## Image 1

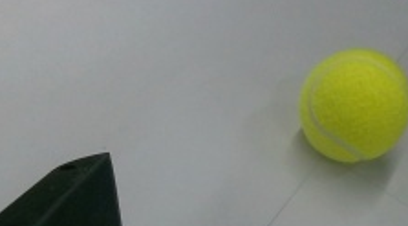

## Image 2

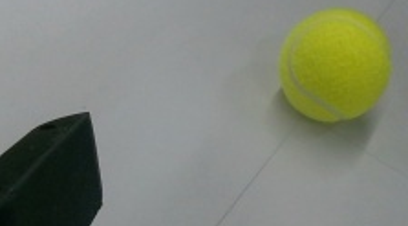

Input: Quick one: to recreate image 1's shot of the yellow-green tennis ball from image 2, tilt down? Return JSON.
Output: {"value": "no"}
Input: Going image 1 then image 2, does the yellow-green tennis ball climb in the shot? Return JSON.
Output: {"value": "yes"}
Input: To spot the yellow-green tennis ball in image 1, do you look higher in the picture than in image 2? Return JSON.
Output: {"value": "no"}
